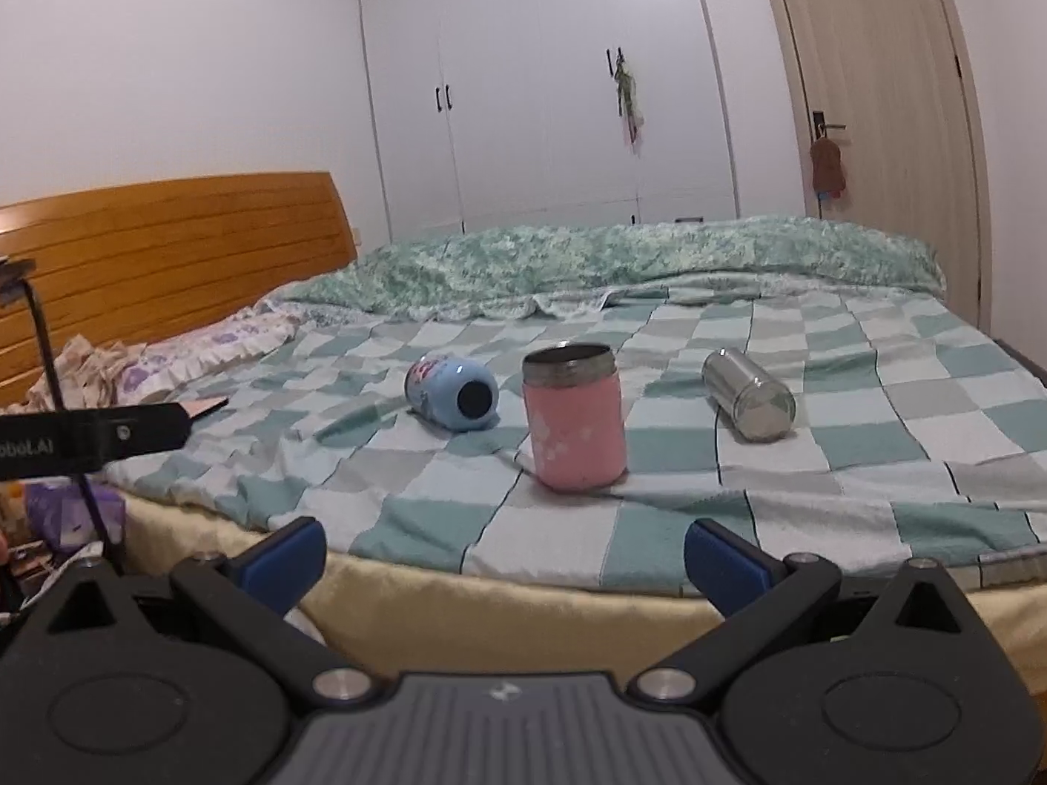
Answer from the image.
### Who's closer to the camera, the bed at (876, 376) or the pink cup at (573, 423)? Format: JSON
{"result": "pink cup"}

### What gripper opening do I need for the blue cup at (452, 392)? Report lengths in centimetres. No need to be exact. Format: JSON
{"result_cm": 9}

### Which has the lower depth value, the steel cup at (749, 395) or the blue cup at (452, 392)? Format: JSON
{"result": "steel cup"}

